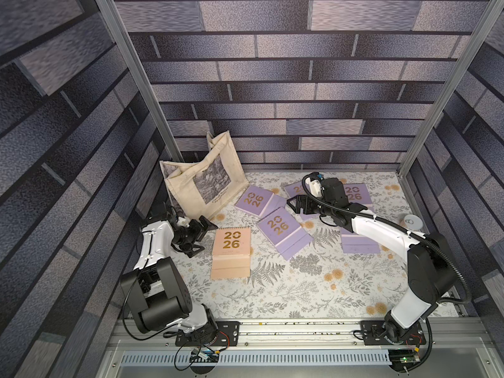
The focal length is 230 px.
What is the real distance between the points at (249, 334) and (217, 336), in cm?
10.5
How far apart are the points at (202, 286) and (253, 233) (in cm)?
28.5
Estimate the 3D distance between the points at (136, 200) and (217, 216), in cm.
32.6
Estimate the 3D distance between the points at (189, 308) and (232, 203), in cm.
66.9
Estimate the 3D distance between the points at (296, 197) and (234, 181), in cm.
43.4
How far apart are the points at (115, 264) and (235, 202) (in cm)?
51.4
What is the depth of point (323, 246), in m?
0.962
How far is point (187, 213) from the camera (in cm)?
94.1
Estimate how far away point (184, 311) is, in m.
0.454
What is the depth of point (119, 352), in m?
0.727
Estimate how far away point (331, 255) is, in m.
0.936
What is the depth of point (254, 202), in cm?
109.4
